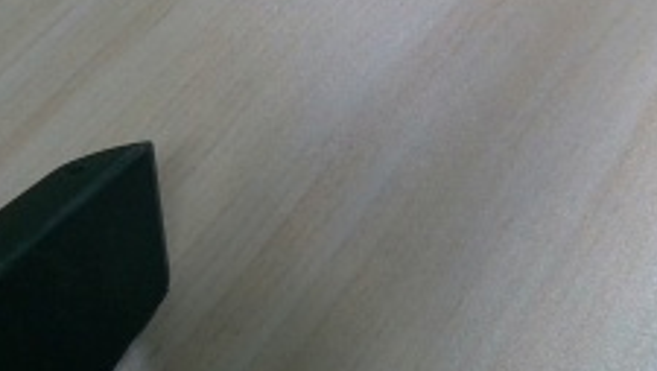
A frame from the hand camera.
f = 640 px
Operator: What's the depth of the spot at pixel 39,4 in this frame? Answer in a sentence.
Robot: The spot at pixel 39,4 lies at roughly 127 millimetres from the camera.
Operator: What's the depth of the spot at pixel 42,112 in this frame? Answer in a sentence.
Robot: The spot at pixel 42,112 lies at roughly 118 millimetres from the camera.
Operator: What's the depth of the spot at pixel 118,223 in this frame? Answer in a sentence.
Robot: The spot at pixel 118,223 lies at roughly 79 millimetres from the camera.
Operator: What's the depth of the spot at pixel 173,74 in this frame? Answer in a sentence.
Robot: The spot at pixel 173,74 lies at roughly 118 millimetres from the camera.
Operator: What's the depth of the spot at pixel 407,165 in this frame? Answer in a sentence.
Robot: The spot at pixel 407,165 lies at roughly 106 millimetres from the camera.
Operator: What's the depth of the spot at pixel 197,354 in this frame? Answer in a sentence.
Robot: The spot at pixel 197,354 lies at roughly 100 millimetres from the camera.
